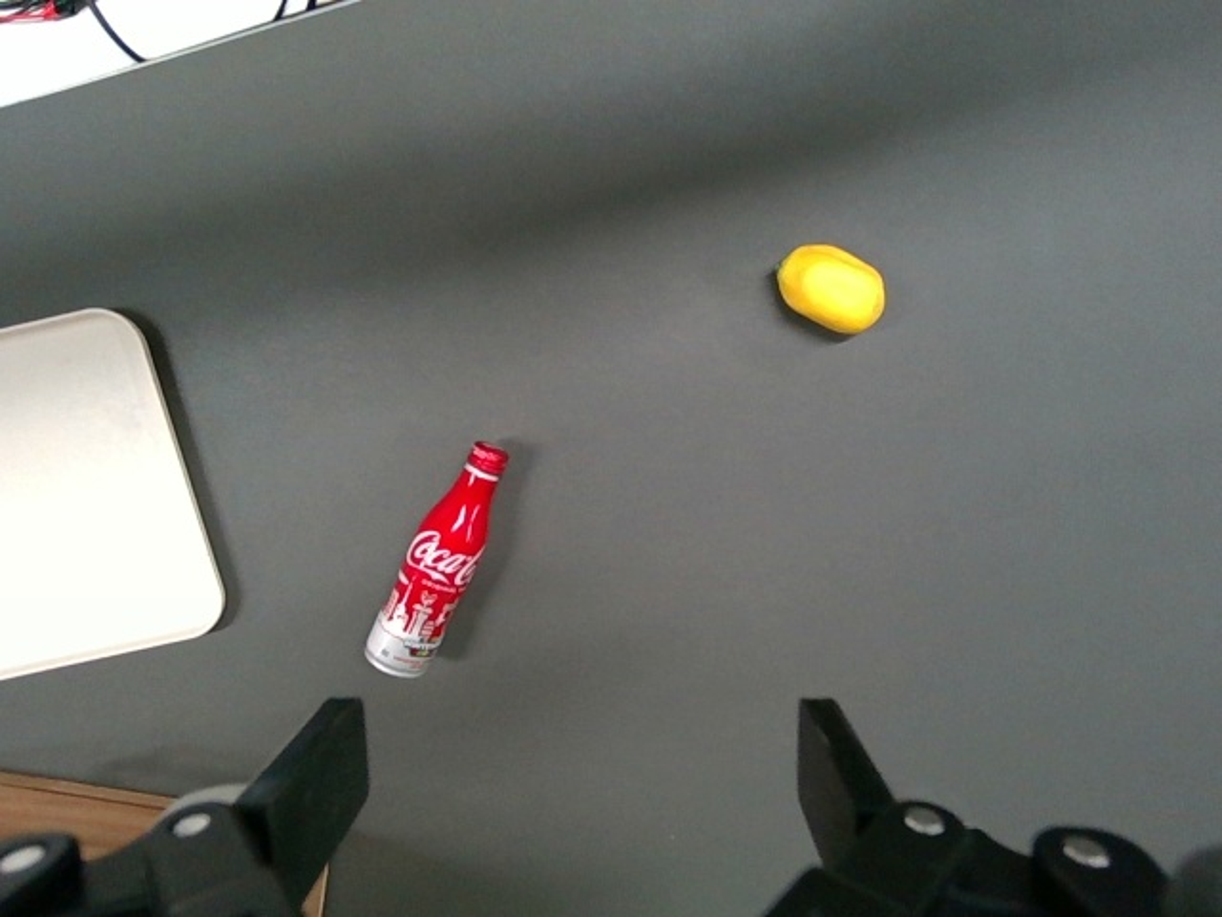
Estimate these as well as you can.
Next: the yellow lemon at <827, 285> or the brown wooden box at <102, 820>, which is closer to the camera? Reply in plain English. Looking at the yellow lemon at <827, 285> and the brown wooden box at <102, 820>, what sits nearer the lens is the yellow lemon.
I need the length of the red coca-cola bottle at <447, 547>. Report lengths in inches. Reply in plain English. Based on the photo, the length of the red coca-cola bottle at <447, 547> is estimated at 8 inches.
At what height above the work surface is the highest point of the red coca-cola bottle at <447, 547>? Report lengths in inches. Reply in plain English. The top of the red coca-cola bottle at <447, 547> is 2 inches above the work surface.
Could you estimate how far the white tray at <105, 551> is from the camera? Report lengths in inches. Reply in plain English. In this image, the depth of the white tray at <105, 551> is roughly 23 inches.
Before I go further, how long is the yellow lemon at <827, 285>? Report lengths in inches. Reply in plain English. The physical length of the yellow lemon at <827, 285> comes to roughly 3 inches.
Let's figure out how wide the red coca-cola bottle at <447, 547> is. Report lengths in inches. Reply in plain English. Side to side, the width of the red coca-cola bottle at <447, 547> is about 2 inches.
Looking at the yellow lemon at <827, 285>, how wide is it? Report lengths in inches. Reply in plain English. A gripper closing on the yellow lemon at <827, 285> needs an opening of about 2 inches.
